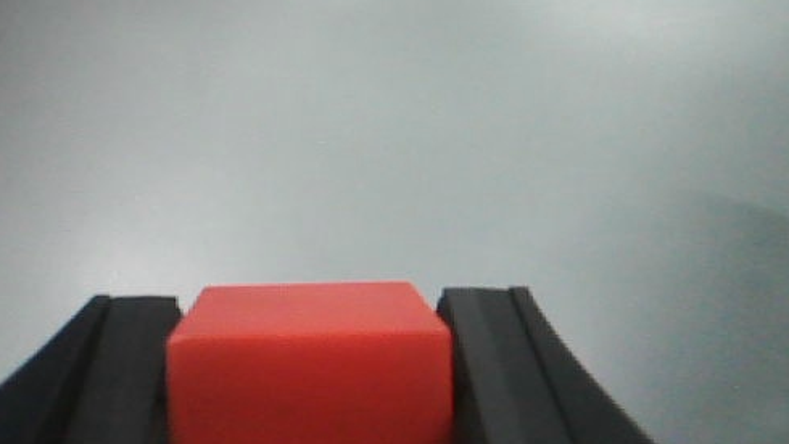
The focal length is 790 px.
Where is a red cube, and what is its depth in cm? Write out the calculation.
Location: (313, 393)
Endpoints: (171, 427), (451, 424)
Size in the image = √((451 - 171)² + (427 - 424)²) = 280 px
Physical size ≈ 3.7 cm
Distance = focal length × physical size / size in the image = 790 × 3.7 / 280 = 10.4 cm
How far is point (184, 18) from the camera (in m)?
1.415
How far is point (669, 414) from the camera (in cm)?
109.4
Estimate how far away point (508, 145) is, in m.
1.313
